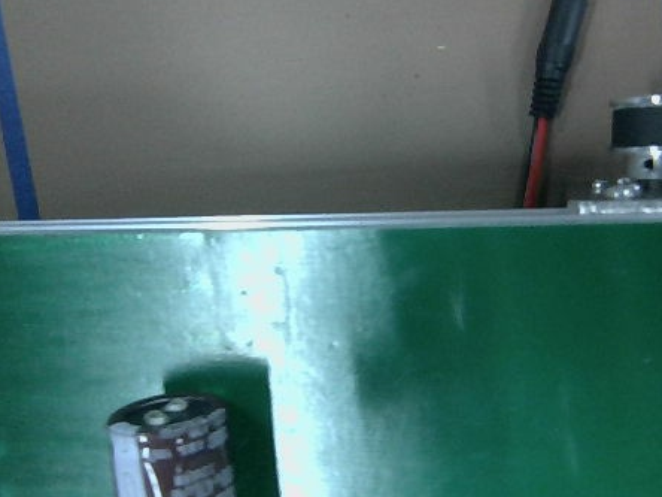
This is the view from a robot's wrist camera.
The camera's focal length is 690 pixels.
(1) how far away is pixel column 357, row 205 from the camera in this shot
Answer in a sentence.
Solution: Pixel column 357, row 205 appears at a camera distance of 0.243 m.
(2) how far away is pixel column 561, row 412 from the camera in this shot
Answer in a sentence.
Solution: Pixel column 561, row 412 appears at a camera distance of 0.165 m.
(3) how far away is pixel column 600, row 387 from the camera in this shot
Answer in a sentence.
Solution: Pixel column 600, row 387 appears at a camera distance of 0.162 m.
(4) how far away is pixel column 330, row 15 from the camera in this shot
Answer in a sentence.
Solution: Pixel column 330, row 15 appears at a camera distance of 0.238 m.
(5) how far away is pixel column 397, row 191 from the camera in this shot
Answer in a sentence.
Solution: Pixel column 397, row 191 appears at a camera distance of 0.238 m.
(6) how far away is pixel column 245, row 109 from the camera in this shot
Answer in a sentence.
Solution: Pixel column 245, row 109 appears at a camera distance of 0.251 m.
